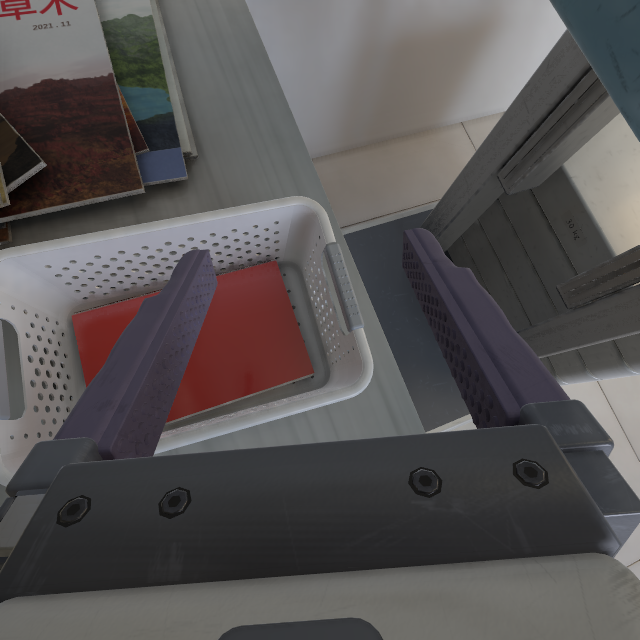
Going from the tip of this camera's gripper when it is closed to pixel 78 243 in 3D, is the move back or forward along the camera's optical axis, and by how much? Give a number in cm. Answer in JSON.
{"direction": "forward", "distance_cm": 10.6}

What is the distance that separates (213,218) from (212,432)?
154 millimetres

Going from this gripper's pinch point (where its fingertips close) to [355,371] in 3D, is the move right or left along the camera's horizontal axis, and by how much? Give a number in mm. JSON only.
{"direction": "right", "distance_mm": 32}

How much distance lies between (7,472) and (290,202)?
254mm

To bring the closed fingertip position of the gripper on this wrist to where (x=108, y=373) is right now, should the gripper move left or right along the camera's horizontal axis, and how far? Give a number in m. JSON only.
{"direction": "left", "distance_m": 0.049}

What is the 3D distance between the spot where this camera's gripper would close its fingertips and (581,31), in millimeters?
199

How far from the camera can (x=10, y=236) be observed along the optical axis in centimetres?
35.8

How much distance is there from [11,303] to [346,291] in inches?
9.48

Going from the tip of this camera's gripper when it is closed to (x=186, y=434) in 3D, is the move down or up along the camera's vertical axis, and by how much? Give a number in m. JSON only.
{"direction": "down", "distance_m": 0.100}

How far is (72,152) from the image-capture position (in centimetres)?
36.1

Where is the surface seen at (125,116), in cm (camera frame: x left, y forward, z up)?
(19.3, 38.4, 20.2)

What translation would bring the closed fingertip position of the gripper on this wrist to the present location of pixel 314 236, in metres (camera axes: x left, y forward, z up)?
(-0.001, 0.153, 0.042)

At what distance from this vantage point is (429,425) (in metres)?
0.89

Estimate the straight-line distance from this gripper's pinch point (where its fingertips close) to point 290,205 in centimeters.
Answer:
14.9

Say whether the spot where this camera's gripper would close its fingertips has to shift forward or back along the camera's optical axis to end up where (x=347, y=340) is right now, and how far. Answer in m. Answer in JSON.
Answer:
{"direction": "forward", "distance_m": 0.129}

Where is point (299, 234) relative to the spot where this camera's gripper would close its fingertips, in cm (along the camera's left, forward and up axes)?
(1.2, 17.0, 4.7)

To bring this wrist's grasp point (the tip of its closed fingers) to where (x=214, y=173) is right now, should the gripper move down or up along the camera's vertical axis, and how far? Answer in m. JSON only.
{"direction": "up", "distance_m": 0.125}

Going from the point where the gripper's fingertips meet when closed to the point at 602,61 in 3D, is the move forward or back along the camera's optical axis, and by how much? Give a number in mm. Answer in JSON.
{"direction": "forward", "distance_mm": 38}

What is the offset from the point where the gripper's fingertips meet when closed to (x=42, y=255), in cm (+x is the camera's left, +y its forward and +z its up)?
(18.9, 10.6, 1.8)

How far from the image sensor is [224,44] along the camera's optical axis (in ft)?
1.46
